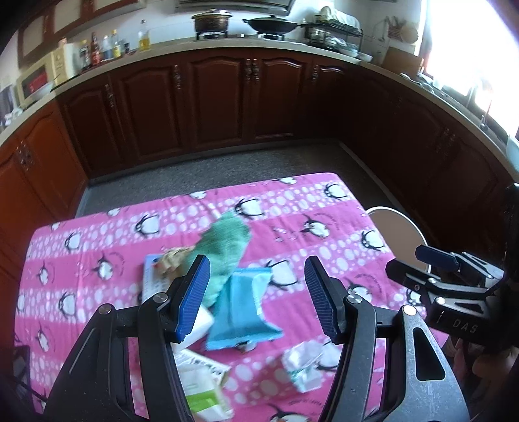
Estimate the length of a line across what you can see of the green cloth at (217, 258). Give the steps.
Physical span ≈ 5.9 cm
Endpoints: (196, 244), (234, 270)
Apparent span = √((234 - 196)² + (270 - 244)²) = 46 px
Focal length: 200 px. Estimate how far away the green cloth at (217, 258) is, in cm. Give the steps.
Distance from the camera = focal length × physical span / apparent span = 200 × 5.9 / 46 = 25.7 cm
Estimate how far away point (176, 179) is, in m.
1.186
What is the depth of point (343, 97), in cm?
123.0
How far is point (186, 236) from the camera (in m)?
0.319
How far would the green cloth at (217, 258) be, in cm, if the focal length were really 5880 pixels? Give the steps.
Distance from the camera = focal length × physical span / apparent span = 5880 × 5.9 / 46 = 754.2 cm
